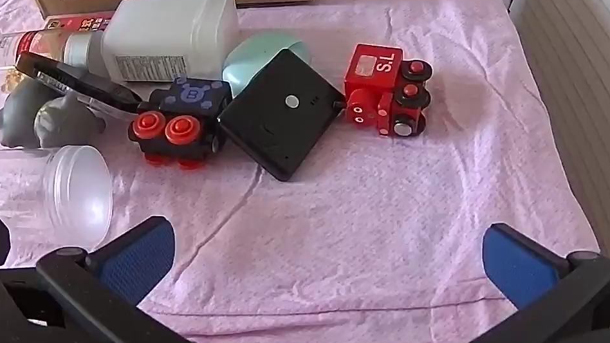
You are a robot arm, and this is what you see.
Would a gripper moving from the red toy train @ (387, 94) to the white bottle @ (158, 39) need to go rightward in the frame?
No.
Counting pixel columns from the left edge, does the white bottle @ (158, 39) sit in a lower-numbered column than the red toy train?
Yes.
